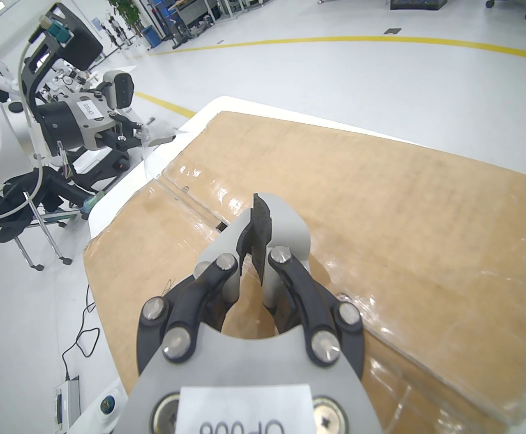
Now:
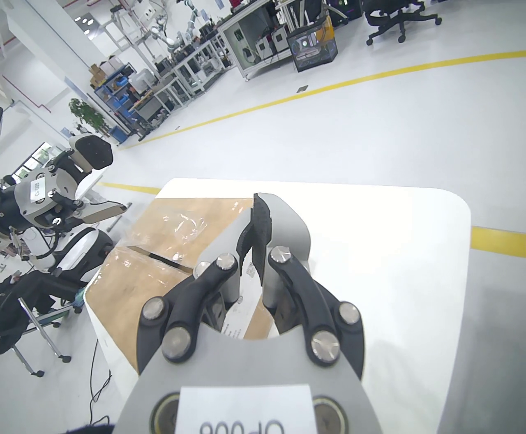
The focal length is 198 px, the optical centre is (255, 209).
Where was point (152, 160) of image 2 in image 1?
[184, 74]
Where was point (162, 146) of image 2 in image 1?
[198, 61]
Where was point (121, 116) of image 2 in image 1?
[159, 14]
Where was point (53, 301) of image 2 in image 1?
[61, 202]
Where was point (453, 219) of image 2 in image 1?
out of view
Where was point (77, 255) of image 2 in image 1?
[91, 160]
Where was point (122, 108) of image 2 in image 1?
[162, 5]
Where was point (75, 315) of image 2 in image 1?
[82, 220]
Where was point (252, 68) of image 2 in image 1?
out of view
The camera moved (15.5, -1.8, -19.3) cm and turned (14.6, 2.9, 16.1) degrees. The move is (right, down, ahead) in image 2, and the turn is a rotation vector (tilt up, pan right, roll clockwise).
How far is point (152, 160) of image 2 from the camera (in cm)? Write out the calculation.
Match in image 1: (184, 74)
Lens distortion: too large to triangulate
Depth by eye: about 341.8 cm
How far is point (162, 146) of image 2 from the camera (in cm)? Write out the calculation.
Match in image 1: (198, 61)
Lens distortion: too large to triangulate
Depth by eye: about 357.9 cm
